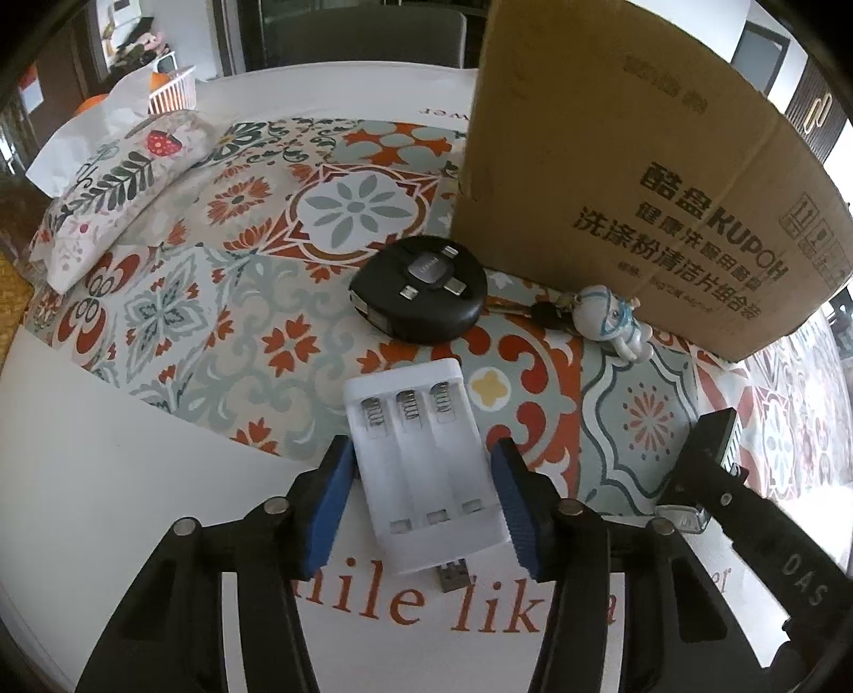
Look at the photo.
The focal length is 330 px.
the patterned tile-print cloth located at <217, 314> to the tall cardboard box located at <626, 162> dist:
19.8 cm
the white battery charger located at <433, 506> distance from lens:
11.0 cm
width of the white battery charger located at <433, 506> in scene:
4.7 cm
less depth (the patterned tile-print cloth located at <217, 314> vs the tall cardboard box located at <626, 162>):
the tall cardboard box
